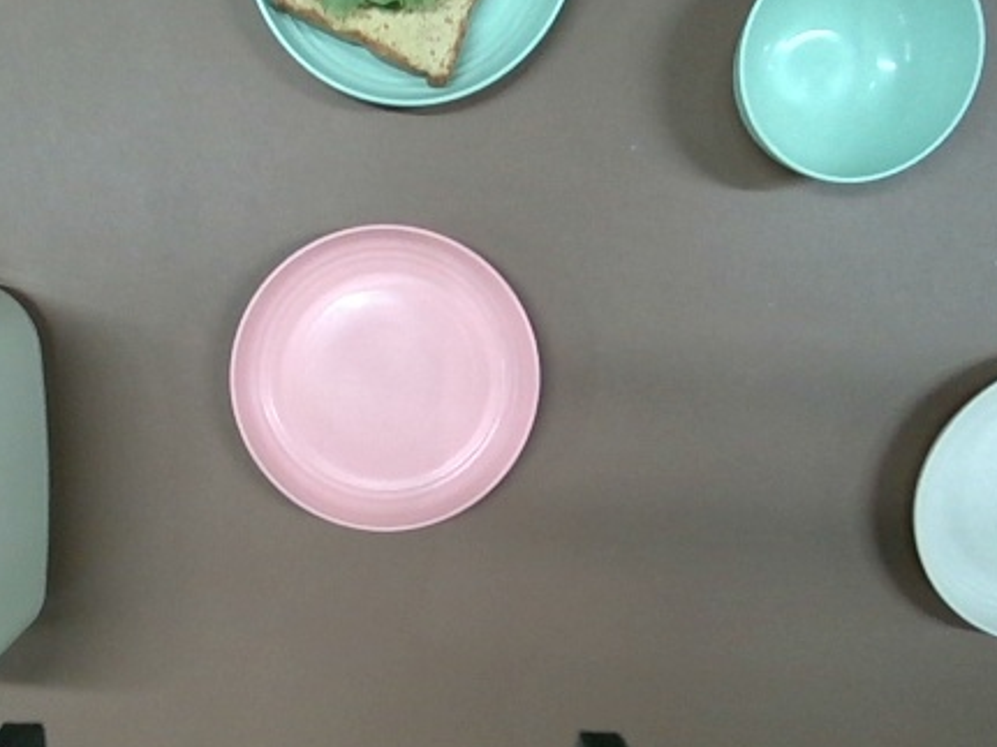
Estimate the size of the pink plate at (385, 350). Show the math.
Real size ~ 20.0 cm
Edge pixels: (385, 225), (385, 530)
Apparent size = 530 - 225 = 305 px
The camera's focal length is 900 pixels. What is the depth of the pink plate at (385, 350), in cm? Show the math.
Depth = focal length * real size / apparent size = 900 * 20.0 / 305 = 59.0 cm
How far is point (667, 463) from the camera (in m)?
0.606
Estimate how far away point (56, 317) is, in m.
0.600
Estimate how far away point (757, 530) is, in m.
0.612
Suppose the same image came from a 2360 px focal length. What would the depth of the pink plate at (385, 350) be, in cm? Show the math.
Depth = focal length * real size / apparent size = 2360 * 20.0 / 305 = 154.8 cm
